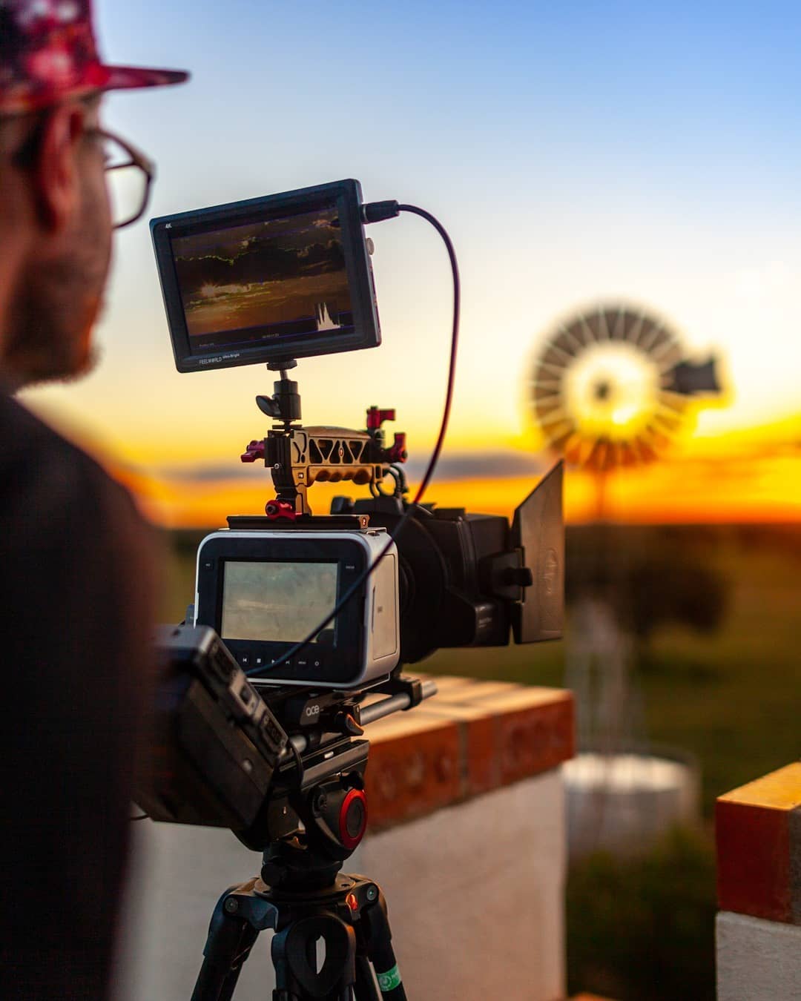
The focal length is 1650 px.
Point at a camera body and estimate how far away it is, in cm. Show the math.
Position in the image: (300, 598)
Edges: (198, 572), (398, 631)
Size in the image = √((398 − 198)² + (631 − 572)²) = 209 px
Physical size ≈ 15.3 cm
Depth = focal length × physical size ÷ size in the image = 1650 × 15.3 ÷ 209 = 120.8 cm
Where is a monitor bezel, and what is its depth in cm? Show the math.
Position in the image: (258, 213)
Edges: (162, 291), (368, 259)
Size in the image = √((368 − 162)² + (291 − 259)²) = 208 px
Physical size ≈ 16.1 cm
Depth = focal length × physical size ÷ size in the image = 1650 × 16.1 ÷ 208 = 127.7 cm
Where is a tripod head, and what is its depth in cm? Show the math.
Position in the image: (320, 781)
Edges: (278, 885), (357, 692)
Size in the image = √((357 − 278)² + (885 − 692)²) = 209 px
Physical size ≈ 15.4 cm
Depth = focal length × physical size ÷ size in the image = 1650 × 15.4 ÷ 209 = 121.6 cm
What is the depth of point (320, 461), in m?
1.29
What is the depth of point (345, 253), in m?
1.25
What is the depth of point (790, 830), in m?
1.34
